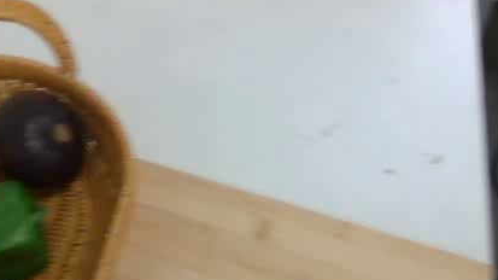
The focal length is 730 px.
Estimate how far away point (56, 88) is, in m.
0.616
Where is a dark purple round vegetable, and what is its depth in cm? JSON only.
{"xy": [37, 138], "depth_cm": 58.0}
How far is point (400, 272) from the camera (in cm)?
60.5
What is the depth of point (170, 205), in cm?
63.8
